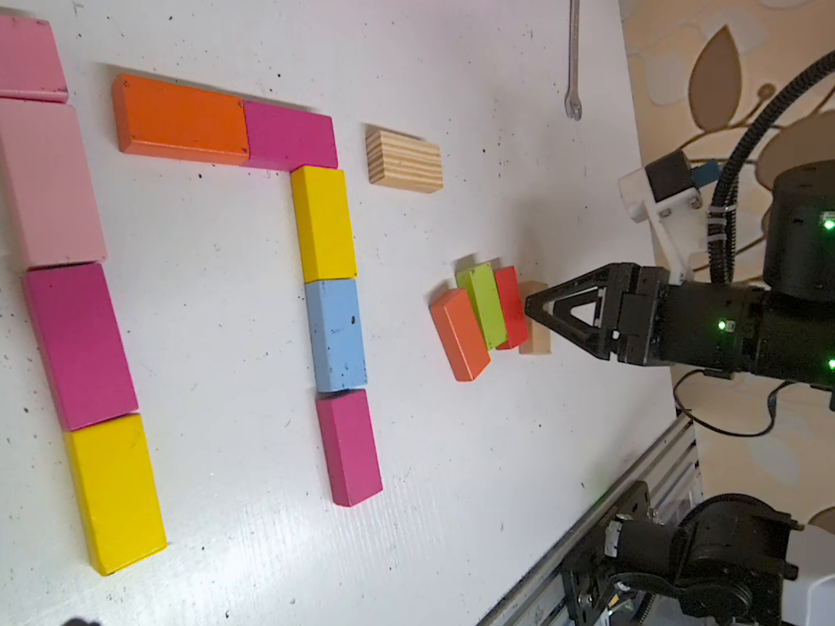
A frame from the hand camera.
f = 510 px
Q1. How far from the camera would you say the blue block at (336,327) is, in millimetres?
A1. Approx. 297 mm.

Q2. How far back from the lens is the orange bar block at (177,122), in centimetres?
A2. Approx. 24.1 cm.

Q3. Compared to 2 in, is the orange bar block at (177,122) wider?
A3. No.

